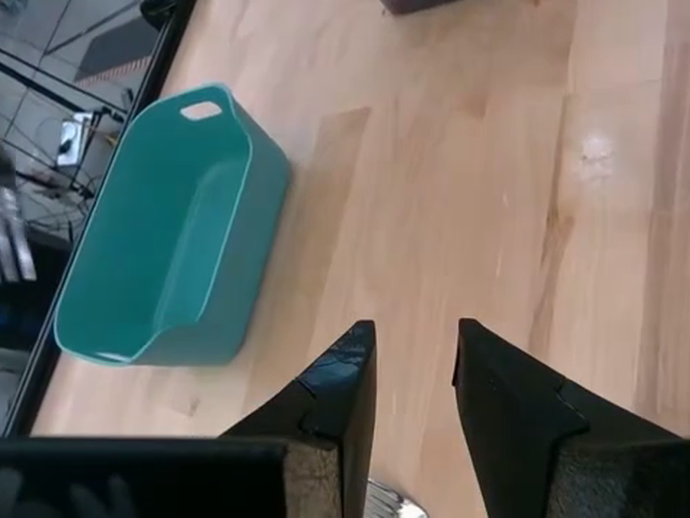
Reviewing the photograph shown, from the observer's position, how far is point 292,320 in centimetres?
32.3

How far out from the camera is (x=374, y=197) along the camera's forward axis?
12.52 inches

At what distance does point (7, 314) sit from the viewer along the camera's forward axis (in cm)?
219.7

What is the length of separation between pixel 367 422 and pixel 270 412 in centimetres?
2.7

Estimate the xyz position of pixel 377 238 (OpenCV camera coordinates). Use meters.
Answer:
(0.021, -0.013, 0.304)

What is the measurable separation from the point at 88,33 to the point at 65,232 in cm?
216.7

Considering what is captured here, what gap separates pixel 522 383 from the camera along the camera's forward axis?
0.07 metres

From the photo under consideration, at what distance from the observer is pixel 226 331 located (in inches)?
12.67

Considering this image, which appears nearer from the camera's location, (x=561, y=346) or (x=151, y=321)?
(x=561, y=346)

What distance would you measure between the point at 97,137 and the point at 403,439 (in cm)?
318.8

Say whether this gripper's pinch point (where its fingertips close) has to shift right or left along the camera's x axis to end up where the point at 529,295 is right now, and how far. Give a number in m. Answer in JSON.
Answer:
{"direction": "right", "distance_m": 0.079}

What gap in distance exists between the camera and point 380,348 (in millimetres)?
274

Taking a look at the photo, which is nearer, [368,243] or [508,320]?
[508,320]

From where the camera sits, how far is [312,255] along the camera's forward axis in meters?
0.33

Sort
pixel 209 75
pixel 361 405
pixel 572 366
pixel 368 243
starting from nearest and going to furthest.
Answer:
pixel 361 405 → pixel 572 366 → pixel 368 243 → pixel 209 75

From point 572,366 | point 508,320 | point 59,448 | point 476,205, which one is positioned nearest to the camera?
point 59,448

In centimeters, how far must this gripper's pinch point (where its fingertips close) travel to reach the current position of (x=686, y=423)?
14.6

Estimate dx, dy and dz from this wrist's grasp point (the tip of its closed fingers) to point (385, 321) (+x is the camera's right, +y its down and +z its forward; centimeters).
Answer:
(1.0, 1.7, 16.9)

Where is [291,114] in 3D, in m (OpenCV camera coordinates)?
(-0.047, -0.126, 0.409)

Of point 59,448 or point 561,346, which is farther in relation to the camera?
point 561,346

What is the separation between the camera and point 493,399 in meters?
0.07

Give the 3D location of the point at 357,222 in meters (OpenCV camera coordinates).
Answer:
(0.009, -0.025, 0.319)

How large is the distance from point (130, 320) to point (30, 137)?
339.6 centimetres

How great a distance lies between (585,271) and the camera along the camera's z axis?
8.64 inches

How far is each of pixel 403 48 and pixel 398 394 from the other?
10.03 inches

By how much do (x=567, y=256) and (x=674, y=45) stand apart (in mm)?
123

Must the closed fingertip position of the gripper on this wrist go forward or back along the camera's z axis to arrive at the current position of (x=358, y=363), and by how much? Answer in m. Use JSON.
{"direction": "back", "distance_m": 0.029}
